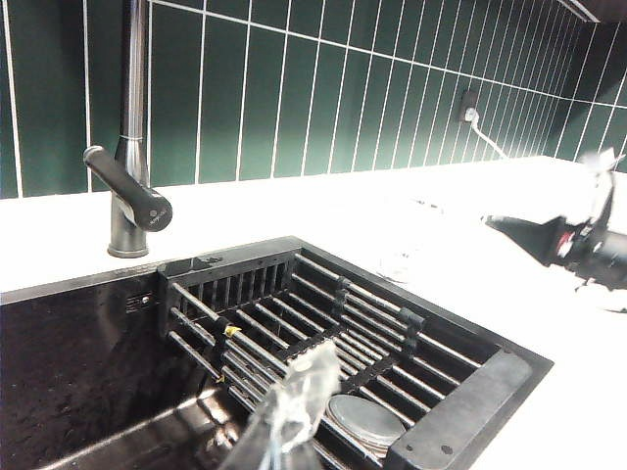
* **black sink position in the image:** <89, 372>
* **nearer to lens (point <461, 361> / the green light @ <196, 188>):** No green light in view
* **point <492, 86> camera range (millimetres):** 1309
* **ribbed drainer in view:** Y
